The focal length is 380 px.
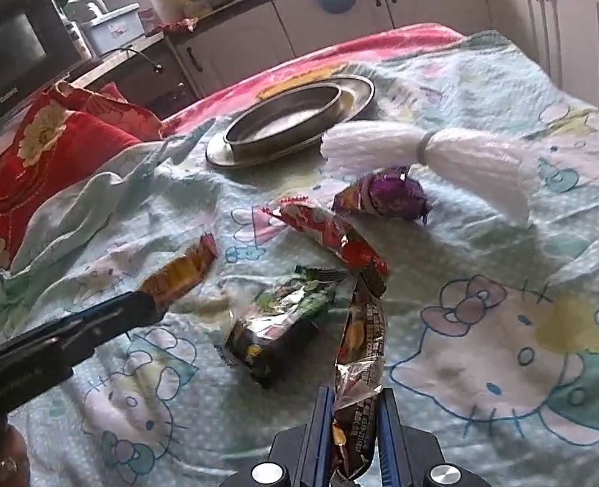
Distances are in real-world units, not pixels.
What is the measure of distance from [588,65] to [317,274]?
109.3cm

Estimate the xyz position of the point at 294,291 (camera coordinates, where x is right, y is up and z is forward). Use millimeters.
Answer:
(-3, -26, 211)

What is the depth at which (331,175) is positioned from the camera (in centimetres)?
31.3

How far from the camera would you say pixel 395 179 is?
8.43 inches

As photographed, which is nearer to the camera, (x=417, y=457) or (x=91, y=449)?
(x=417, y=457)

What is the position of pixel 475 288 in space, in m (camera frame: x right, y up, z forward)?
(0.090, -0.021, 0.180)

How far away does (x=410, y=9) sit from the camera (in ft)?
4.21

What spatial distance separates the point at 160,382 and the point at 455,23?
1.64m

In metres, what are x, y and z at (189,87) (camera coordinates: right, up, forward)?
(-0.460, 0.648, 1.432)

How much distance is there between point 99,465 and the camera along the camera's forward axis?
0.629 feet

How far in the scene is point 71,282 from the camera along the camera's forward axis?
384mm

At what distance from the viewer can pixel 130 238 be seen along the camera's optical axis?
0.39m

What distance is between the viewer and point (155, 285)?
0.699 feet

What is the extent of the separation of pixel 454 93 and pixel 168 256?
31.0 cm

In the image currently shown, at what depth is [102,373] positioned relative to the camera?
25.2cm

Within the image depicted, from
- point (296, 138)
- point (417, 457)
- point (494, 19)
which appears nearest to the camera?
point (417, 457)

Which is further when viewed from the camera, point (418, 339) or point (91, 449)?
point (91, 449)

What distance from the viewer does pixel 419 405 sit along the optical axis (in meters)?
0.15

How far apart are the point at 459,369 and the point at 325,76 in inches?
20.19

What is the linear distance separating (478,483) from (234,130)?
43.5 cm

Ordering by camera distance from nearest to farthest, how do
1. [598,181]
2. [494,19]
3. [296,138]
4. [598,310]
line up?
[598,310] → [598,181] → [296,138] → [494,19]

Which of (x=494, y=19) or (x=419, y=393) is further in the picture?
(x=494, y=19)

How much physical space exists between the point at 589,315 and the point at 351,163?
163mm
